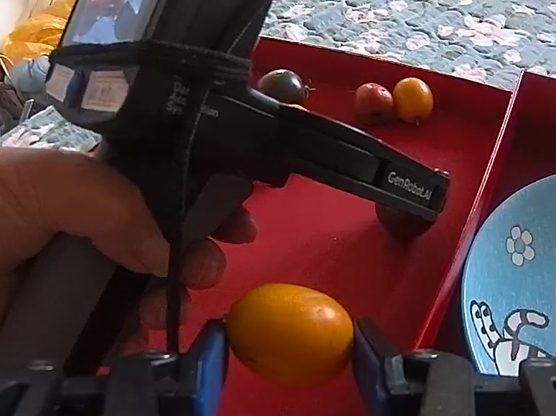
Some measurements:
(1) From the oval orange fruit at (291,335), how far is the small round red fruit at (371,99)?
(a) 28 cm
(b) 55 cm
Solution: (a) 28 cm
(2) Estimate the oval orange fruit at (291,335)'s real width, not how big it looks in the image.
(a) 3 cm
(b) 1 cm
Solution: (a) 3 cm
